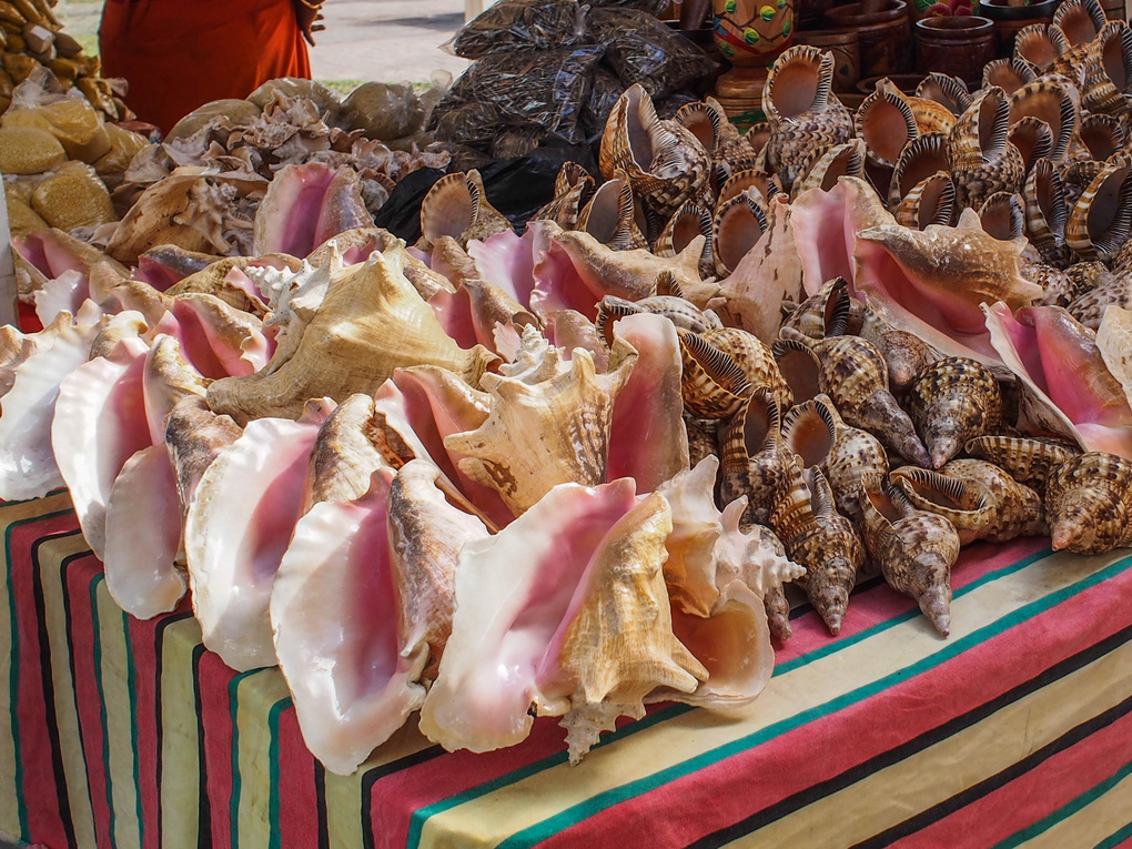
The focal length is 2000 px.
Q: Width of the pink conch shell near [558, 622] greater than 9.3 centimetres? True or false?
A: true
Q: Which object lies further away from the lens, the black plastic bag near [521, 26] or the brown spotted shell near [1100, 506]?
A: the black plastic bag
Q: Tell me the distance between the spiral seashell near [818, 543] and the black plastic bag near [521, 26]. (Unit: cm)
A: 111 centimetres
